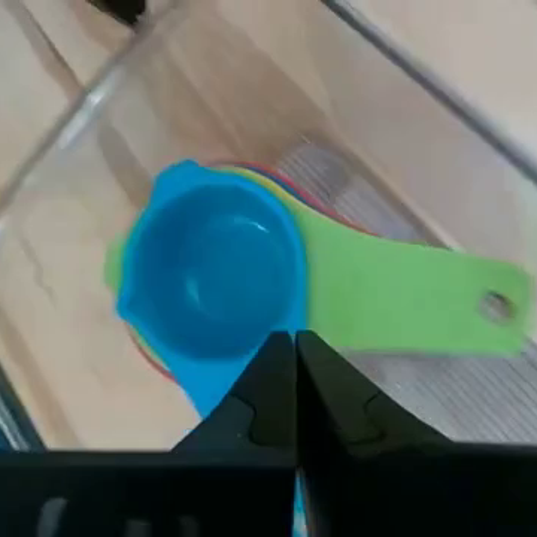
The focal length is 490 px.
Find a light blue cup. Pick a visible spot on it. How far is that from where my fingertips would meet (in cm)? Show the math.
Where the fingertips would meet: at (289, 355), depth ≈ 10.9 cm
Light blue cup: at (212, 291), depth ≈ 17.7 cm
Ahead = object depth − fingertip depth = 17.7 − 10.9 = 6.8 cm
Right of the fingertips ≈ -2.1 cm
Down from the fingertips ≈ -1.2 cm
Total distance = √(ahead² + right² + down²) = √(6.8² + (-2.1)² + (-1.2)²) = 7.2 cm
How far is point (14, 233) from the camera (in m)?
0.285
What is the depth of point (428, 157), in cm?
20.6
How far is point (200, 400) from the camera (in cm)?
16.4
